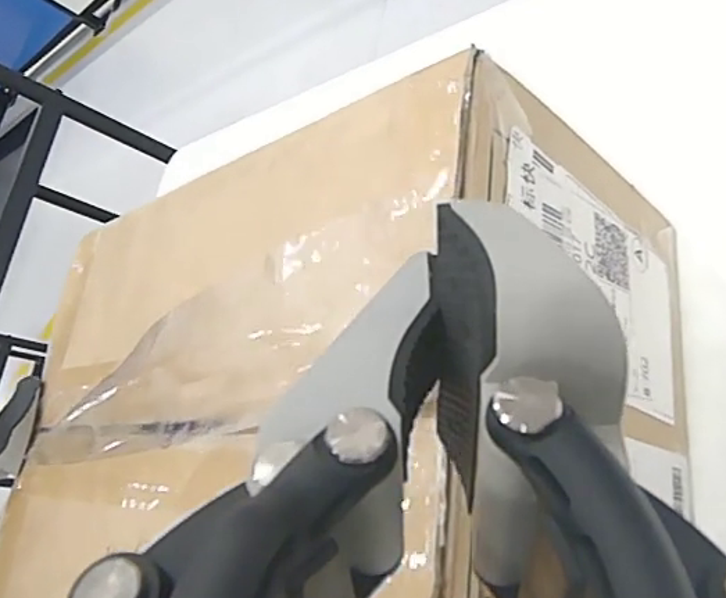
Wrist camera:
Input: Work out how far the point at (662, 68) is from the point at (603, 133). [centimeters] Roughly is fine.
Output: Around 5 centimeters, point to point.
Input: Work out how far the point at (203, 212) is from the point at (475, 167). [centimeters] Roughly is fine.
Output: Around 16 centimeters, point to point.
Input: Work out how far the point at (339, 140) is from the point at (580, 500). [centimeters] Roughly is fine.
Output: Around 21 centimeters, point to point.
